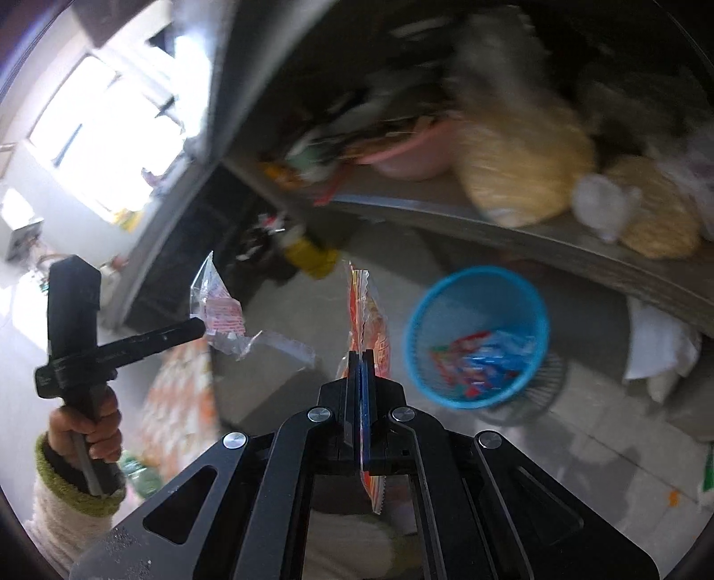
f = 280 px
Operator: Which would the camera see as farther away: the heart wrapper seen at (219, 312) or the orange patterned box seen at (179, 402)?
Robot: The orange patterned box.
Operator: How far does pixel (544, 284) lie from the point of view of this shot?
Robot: Pixel (544, 284) sits about 55.1cm away.
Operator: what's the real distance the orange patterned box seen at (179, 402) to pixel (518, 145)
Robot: Close to 64.2cm.
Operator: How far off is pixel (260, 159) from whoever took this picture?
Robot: Somewhere near 87.1cm.
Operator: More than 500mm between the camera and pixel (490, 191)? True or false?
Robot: false
